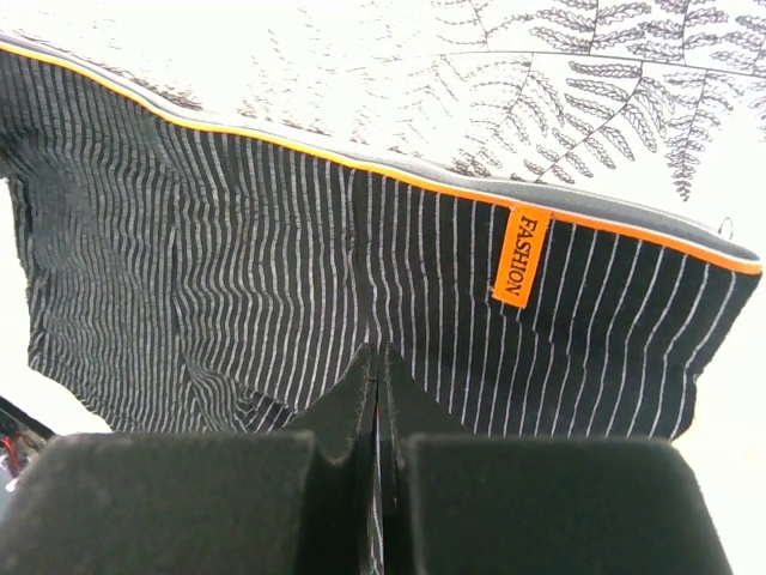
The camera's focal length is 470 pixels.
A gripper closing on the orange label located at [528, 222] needs an opening of about 1.0 centimeters.
The photo places the striped cloth located at [211, 270] at a depth of 18.9 centimeters.
